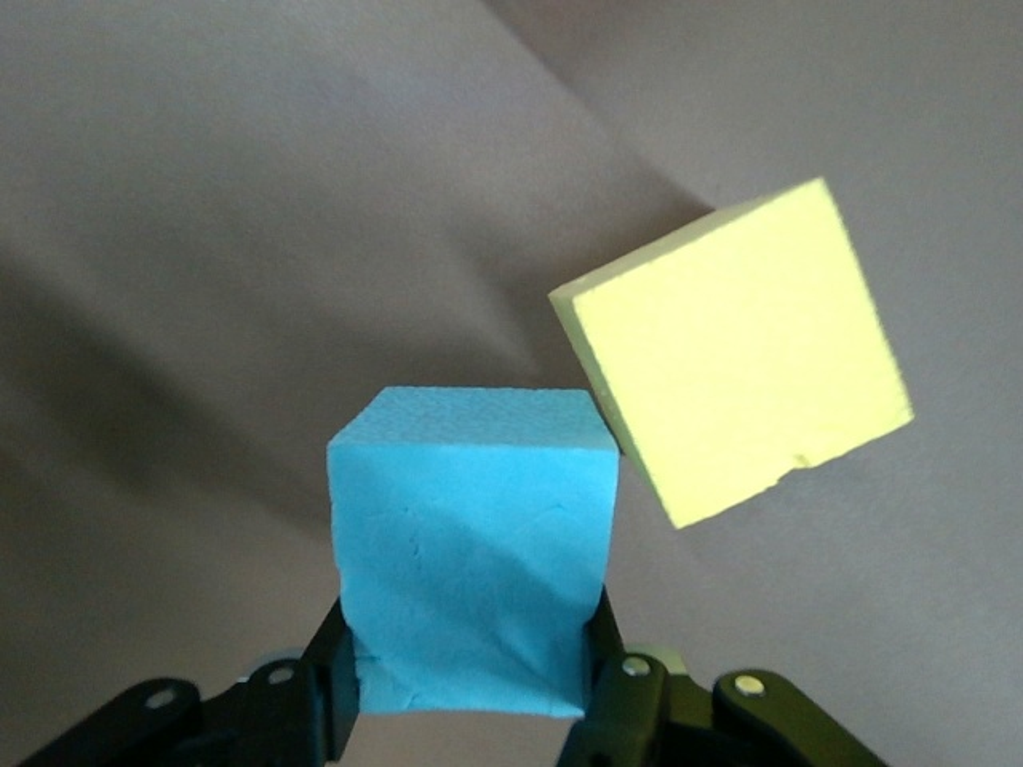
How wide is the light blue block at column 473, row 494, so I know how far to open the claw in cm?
About 5.6 cm
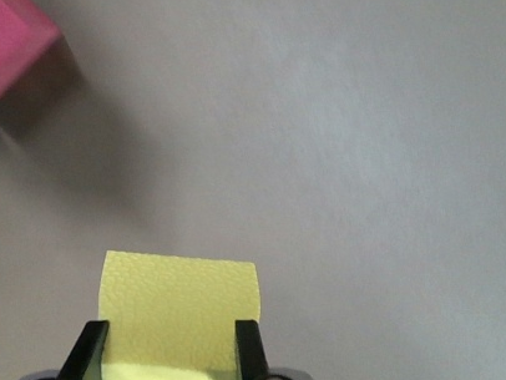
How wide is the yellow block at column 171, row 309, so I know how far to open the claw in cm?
About 5.3 cm
